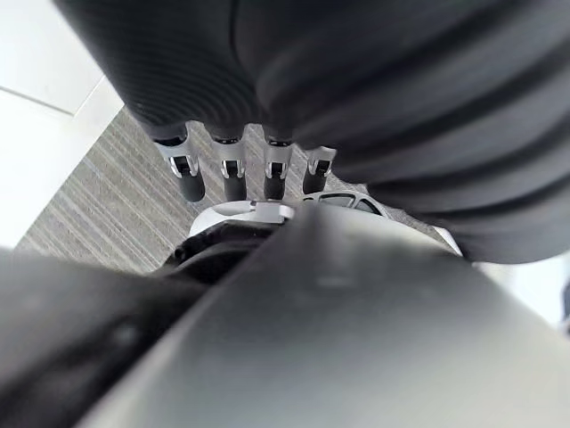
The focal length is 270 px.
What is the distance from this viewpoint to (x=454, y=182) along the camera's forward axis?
74 millimetres

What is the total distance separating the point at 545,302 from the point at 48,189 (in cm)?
92.8

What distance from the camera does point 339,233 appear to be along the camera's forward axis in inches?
4.14

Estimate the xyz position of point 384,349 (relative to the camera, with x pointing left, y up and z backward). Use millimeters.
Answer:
(-19, -26, -54)

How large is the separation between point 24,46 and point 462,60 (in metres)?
0.628

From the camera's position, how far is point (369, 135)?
0.216ft

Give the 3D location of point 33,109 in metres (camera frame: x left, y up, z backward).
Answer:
(0.495, 0.214, -0.512)

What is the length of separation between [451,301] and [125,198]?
0.719 metres

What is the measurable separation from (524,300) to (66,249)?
33.77 inches

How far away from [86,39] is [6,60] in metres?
0.562

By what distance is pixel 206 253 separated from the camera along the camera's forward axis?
8.2 centimetres

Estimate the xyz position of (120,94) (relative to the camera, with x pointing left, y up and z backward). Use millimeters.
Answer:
(54, 40, -85)

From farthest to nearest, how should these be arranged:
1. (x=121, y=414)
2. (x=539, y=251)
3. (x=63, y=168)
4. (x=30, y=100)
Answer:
(x=63, y=168), (x=30, y=100), (x=539, y=251), (x=121, y=414)

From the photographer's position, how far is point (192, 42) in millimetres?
62

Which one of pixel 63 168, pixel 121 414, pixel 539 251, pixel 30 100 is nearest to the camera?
pixel 121 414

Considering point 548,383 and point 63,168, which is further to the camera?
point 63,168

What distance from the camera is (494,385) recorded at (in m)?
0.062

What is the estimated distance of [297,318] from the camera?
0.059 metres

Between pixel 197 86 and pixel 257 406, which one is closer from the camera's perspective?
pixel 257 406

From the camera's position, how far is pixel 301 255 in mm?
92

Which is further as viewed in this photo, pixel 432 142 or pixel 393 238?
pixel 393 238

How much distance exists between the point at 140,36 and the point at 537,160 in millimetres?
98

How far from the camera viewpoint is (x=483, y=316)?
79 millimetres
